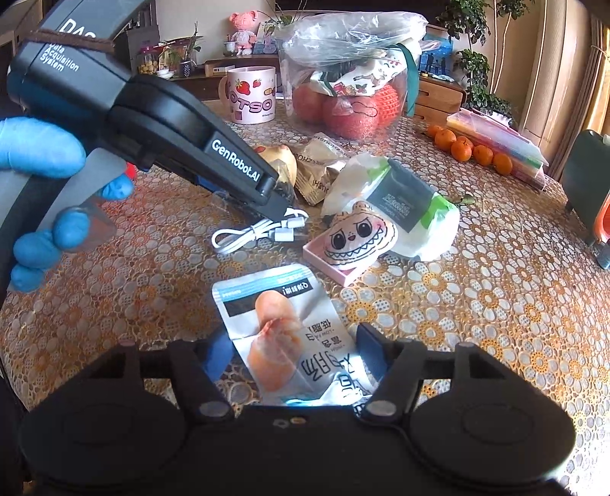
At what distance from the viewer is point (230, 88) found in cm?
39.5

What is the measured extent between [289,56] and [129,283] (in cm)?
36.3

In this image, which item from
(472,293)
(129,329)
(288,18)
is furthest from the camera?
(288,18)

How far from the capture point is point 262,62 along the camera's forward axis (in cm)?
155.0

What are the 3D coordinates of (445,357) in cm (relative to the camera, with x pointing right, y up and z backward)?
(4.8, -3.2, -8.1)

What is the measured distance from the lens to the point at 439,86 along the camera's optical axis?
117.0 centimetres

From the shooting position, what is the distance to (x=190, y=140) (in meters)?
0.09

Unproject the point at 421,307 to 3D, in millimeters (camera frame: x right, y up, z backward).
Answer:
(84, -32, -181)

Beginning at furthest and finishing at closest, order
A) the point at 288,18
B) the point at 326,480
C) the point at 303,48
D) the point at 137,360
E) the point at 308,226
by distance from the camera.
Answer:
the point at 288,18 > the point at 303,48 > the point at 308,226 > the point at 137,360 > the point at 326,480

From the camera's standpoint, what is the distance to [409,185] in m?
0.20

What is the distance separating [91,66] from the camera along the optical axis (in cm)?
6.1

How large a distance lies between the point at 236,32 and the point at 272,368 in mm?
2293

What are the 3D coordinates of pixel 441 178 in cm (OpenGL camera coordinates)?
(18.1, 10.5, -31.9)

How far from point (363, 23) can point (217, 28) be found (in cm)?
210.9

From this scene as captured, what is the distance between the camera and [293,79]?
36.7 centimetres

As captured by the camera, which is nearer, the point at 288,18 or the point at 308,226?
the point at 308,226

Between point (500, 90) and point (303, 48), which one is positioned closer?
point (303, 48)

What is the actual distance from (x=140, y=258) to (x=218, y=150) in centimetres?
15.1

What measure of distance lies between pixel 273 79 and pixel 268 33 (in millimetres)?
1735

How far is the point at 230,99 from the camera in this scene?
409mm

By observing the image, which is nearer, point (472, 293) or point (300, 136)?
point (472, 293)

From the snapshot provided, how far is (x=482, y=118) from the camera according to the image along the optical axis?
0.40 metres

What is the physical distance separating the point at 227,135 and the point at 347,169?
0.512ft
